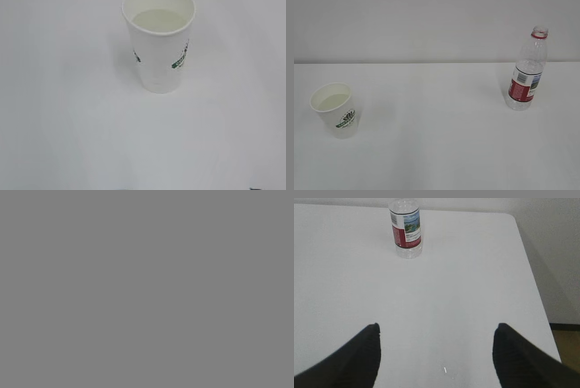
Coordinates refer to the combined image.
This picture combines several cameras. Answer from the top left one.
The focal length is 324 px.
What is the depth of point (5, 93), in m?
0.382
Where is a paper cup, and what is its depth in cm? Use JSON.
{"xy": [159, 38], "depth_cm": 30.9}
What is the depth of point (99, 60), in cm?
42.0
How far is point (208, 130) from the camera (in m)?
0.374
